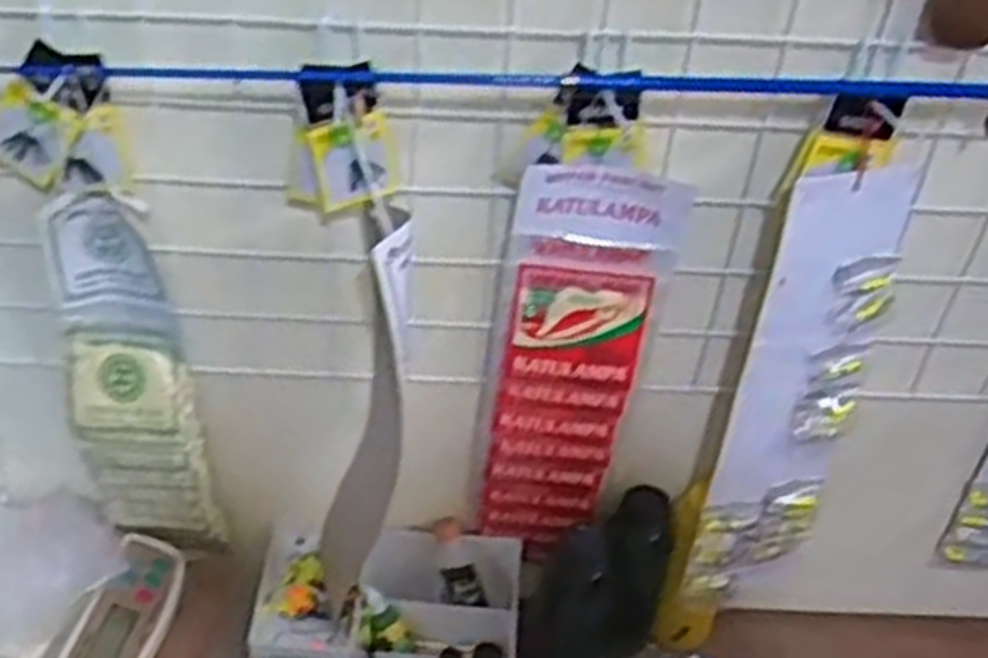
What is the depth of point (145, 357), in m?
0.894
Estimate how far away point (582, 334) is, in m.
0.894
